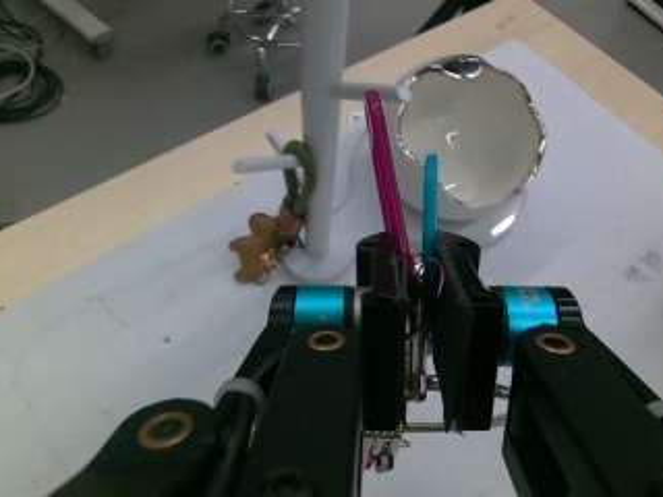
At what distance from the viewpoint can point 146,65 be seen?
1.386 metres

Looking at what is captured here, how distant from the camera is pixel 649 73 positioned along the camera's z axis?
59.24 inches

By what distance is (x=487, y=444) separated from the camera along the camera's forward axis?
1.037 ft

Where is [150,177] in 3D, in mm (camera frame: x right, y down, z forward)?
(-168, -67, 435)

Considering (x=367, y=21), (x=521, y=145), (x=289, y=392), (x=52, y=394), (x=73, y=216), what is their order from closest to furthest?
(x=289, y=392) < (x=52, y=394) < (x=521, y=145) < (x=73, y=216) < (x=367, y=21)

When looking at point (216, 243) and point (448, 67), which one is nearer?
point (448, 67)

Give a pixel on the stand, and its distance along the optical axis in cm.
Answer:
[320,125], 23.4 cm

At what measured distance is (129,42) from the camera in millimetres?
1424

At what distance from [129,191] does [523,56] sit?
0.462m

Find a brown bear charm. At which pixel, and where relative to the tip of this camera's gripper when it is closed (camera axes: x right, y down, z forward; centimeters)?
(257, 249), offset (-7.6, -0.7, 24.8)

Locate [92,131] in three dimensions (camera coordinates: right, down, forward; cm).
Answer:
(-63.7, -31.4, 126.1)

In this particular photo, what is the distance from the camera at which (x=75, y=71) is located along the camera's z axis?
4.450ft

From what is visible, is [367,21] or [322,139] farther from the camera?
[367,21]

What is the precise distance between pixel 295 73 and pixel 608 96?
1.039m

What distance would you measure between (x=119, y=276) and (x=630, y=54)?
6.169 ft

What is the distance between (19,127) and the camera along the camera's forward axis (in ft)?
4.107

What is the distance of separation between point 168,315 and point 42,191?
1.023m

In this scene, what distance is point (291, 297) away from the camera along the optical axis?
0.088 metres

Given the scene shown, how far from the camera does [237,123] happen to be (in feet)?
1.550
